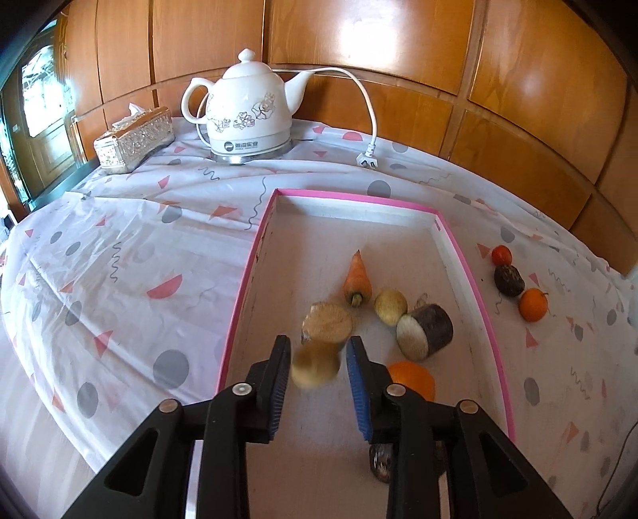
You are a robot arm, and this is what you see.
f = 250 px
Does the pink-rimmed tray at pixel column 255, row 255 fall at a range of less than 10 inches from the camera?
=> Yes
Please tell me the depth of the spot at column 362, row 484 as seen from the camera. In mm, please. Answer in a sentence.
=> The spot at column 362, row 484 lies at roughly 107 millimetres from the camera.
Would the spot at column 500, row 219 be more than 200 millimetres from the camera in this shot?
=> Yes
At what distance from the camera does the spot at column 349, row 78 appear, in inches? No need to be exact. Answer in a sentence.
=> Relative to the camera, the spot at column 349, row 78 sits at a depth of 13 inches.
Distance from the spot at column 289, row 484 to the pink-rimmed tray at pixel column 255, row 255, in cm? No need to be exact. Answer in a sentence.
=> The segment joining the pink-rimmed tray at pixel column 255, row 255 and the spot at column 289, row 484 has a length of 16 centimetres.
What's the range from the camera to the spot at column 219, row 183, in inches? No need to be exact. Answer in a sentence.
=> The distance between the lens and the spot at column 219, row 183 is 11 inches.
